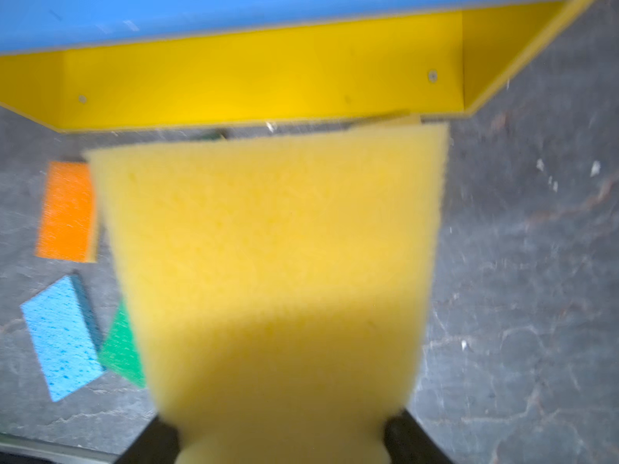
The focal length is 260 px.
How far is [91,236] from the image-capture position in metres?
0.29

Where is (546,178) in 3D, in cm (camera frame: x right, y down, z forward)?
(24.1, -5.1, 28.8)

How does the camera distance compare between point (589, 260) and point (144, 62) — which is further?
point (144, 62)

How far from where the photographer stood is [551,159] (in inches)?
11.38

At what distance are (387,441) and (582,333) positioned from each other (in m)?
0.32

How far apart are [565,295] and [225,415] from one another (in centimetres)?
34.6

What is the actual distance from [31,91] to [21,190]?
13.6 cm

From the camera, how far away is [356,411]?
0.221ft

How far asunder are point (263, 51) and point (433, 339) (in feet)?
1.17

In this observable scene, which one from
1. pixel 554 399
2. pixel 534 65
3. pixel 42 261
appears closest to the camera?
pixel 554 399

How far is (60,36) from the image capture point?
17.4cm

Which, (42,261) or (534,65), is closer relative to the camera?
(534,65)

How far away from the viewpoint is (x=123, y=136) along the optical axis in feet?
1.05

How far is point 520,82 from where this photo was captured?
296mm

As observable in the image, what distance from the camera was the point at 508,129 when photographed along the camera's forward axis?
0.29m

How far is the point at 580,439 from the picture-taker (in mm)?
268

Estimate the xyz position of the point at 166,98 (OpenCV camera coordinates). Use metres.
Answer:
(-0.178, -0.154, 0.308)
